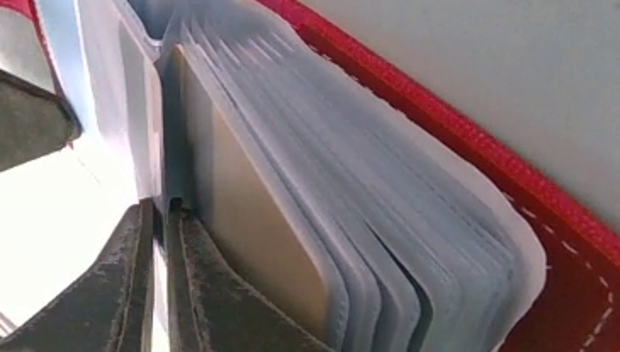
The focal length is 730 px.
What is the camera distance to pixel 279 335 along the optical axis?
0.085m

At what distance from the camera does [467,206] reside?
0.097 meters

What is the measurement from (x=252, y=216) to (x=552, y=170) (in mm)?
43

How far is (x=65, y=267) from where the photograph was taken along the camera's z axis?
342mm

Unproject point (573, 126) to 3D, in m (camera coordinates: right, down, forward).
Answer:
(0.028, -0.006, 0.087)

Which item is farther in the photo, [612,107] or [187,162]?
[187,162]

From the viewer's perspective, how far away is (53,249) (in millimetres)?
345

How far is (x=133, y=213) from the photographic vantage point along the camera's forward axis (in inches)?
5.26

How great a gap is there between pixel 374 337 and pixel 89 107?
4.56 inches

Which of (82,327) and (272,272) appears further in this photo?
(272,272)

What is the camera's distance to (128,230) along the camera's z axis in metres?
0.122

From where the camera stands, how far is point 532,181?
3.65 inches

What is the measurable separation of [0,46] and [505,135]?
21.3 centimetres

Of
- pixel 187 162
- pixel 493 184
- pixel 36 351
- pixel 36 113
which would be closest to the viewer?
pixel 36 351

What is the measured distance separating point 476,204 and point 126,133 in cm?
9.4

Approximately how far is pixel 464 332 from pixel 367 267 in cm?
1.4

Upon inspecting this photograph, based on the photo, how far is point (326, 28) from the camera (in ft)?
0.352

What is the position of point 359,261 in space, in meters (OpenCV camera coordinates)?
(0.006, 0.011, 0.097)

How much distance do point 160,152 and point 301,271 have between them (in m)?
0.050

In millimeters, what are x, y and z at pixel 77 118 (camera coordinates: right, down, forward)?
(-68, -17, 204)

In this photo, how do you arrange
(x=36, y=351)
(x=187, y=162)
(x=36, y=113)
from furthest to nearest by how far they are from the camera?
(x=36, y=113)
(x=187, y=162)
(x=36, y=351)

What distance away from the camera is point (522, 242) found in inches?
3.70
